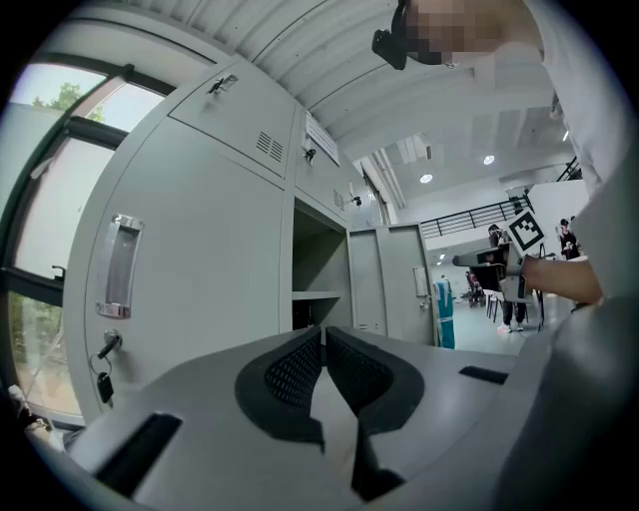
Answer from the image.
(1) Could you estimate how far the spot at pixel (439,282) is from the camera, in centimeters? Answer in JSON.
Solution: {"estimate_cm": 140.0}
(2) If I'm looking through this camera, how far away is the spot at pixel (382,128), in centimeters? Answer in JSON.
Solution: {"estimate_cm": 120.5}
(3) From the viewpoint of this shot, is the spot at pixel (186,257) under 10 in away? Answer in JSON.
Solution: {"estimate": true}
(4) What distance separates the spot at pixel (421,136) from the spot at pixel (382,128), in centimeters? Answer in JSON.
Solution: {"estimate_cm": 378.8}
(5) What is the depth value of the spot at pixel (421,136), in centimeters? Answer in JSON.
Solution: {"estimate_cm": 323.6}
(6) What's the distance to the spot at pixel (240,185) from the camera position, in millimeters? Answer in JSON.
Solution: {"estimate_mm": 220}
